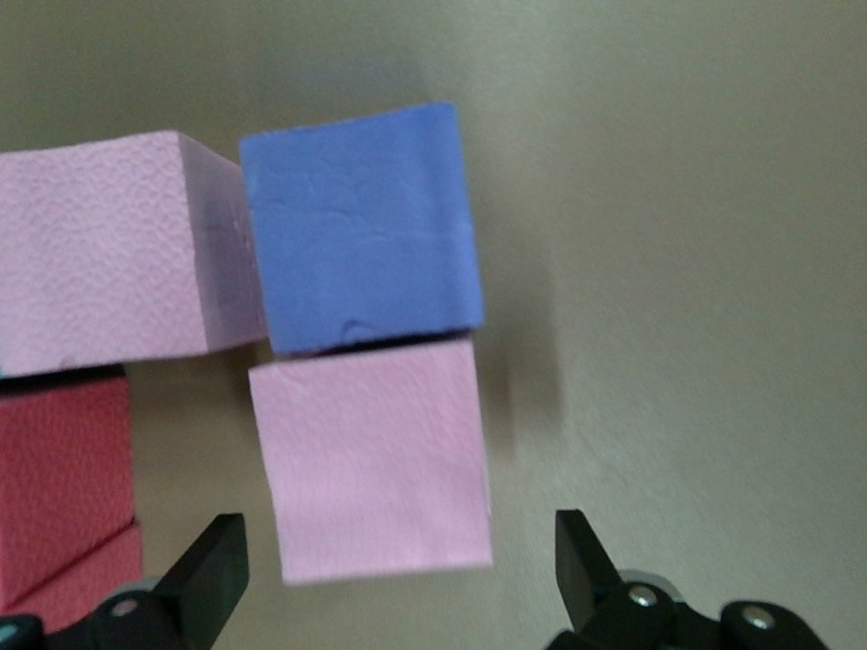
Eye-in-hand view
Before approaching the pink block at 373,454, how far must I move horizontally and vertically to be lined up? left by 0.6 cm, up by 2.8 cm
